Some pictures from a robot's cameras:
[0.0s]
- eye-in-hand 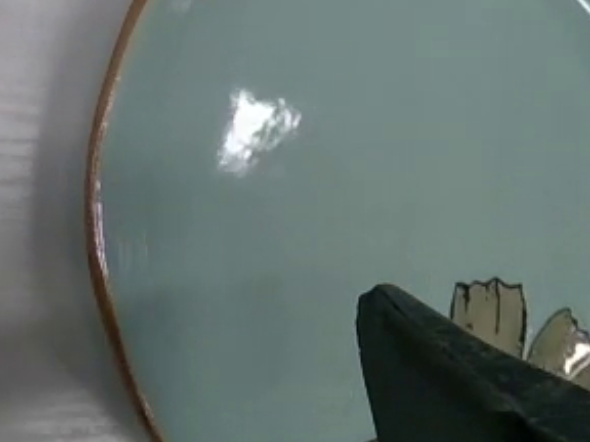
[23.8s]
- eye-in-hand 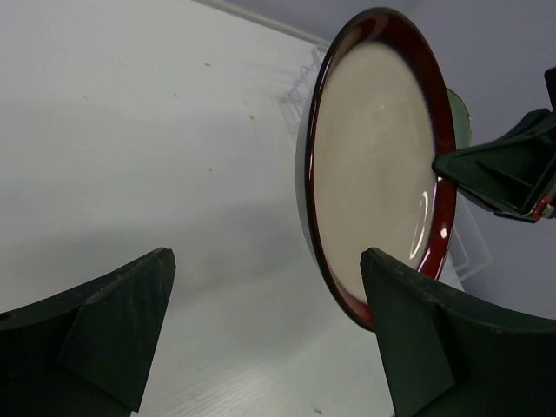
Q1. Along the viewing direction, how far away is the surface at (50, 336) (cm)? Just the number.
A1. 7.0

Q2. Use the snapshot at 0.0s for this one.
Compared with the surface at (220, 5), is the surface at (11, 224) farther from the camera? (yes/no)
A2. No

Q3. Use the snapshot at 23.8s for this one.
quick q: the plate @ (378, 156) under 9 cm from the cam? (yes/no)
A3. No

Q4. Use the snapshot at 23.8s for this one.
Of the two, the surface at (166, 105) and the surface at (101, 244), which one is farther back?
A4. surface at (166, 105)

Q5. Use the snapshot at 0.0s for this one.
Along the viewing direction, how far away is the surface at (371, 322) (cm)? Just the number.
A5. 15.5

